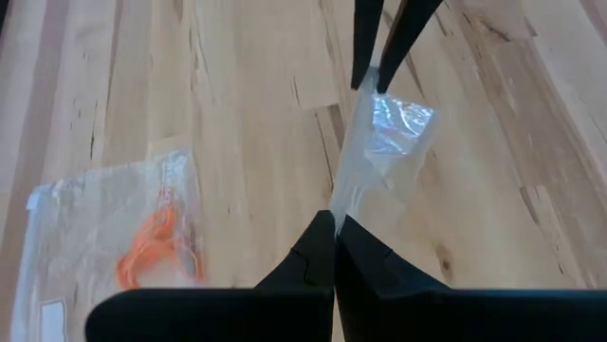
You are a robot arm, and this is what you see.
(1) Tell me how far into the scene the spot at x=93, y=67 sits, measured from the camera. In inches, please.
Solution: Its depth is about 12.3 inches.
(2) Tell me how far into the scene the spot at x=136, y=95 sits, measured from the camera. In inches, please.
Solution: Its depth is about 11.6 inches.
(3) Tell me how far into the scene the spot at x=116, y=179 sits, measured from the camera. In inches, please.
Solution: Its depth is about 10.5 inches.
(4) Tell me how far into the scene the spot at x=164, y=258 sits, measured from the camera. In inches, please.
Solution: Its depth is about 9.4 inches.
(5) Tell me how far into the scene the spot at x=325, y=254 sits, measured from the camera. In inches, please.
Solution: Its depth is about 2.8 inches.
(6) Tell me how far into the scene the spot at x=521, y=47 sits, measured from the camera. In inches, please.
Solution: Its depth is about 10.1 inches.
